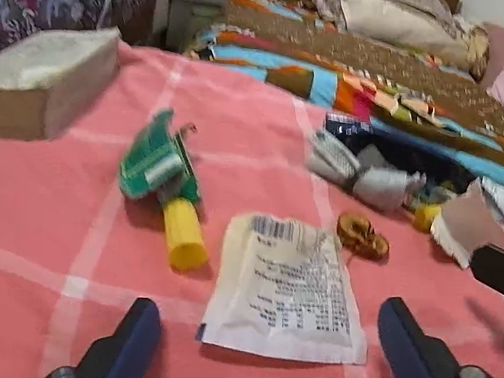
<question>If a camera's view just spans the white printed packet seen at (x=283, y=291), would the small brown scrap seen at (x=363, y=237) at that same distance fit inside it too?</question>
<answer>Yes.</answer>
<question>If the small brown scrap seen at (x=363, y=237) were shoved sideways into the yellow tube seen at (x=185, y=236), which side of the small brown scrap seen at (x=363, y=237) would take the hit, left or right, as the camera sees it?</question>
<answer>Left.</answer>
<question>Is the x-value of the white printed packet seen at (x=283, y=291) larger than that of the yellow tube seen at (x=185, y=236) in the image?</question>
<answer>Yes.</answer>
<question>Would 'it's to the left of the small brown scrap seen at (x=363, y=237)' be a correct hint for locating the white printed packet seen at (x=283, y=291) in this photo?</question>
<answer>Yes.</answer>
